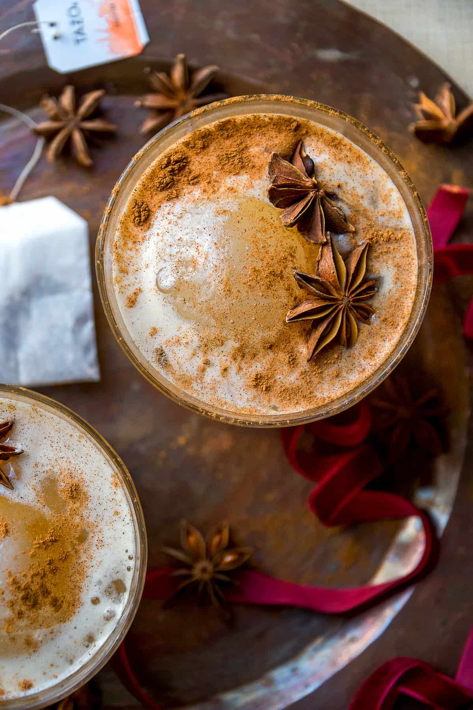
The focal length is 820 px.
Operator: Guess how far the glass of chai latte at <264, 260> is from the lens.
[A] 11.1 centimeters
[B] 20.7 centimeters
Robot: B
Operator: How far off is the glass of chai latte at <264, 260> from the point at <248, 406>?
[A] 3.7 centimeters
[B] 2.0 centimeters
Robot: A
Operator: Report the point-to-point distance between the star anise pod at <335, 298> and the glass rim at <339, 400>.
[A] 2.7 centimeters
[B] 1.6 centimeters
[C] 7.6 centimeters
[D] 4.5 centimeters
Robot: A
